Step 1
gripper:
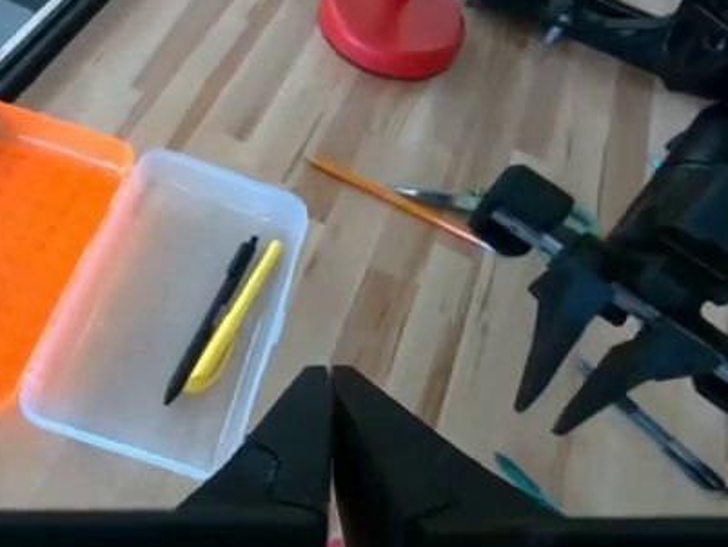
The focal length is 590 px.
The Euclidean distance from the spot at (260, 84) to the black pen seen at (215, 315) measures 246 mm.
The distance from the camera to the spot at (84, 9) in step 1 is 513 mm.
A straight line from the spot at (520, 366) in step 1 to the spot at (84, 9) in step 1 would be 490 mm long.
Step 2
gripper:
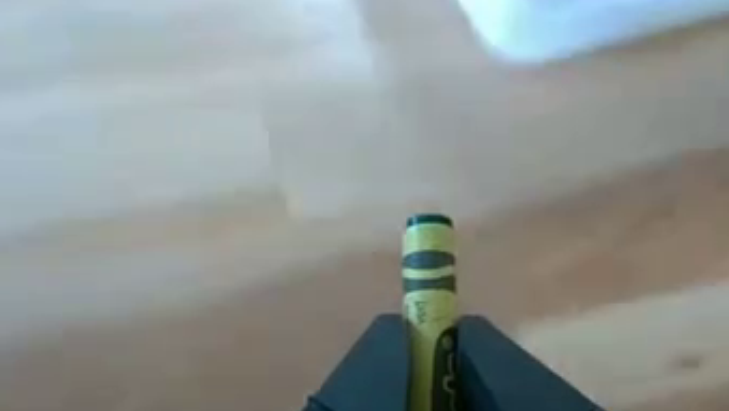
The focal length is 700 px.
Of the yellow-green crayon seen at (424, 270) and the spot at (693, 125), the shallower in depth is the yellow-green crayon seen at (424, 270).
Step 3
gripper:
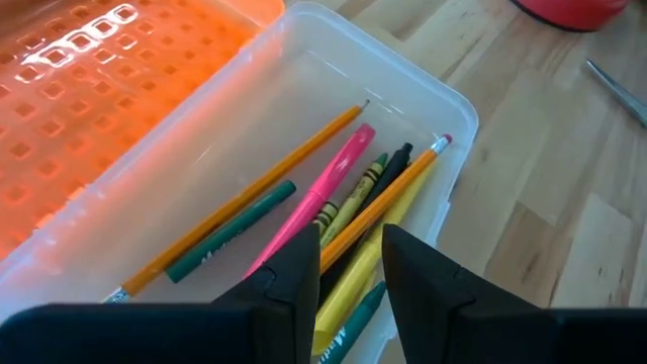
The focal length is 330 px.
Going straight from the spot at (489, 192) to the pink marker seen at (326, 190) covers 118 mm.
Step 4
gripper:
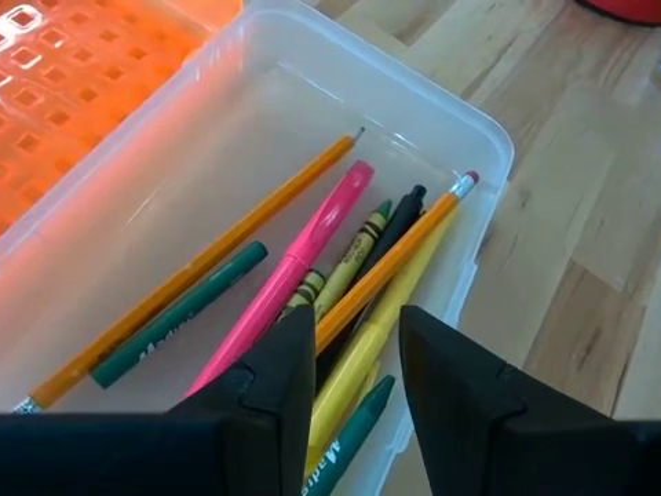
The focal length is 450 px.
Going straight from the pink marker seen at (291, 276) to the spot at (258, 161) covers 62 mm.
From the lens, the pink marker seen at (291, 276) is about 172 mm away.
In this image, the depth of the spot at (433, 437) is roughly 83 mm.
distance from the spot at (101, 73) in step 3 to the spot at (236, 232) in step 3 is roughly 132 mm
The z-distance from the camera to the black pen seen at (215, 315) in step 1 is 411 mm.
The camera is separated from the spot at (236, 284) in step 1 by 429 mm.
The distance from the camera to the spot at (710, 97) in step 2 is 237 mm.
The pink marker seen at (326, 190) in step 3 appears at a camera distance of 179 mm.
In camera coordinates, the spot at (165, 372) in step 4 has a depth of 155 mm.
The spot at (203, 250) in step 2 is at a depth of 184 mm.
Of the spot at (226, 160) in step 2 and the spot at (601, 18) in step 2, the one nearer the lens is the spot at (226, 160) in step 2.
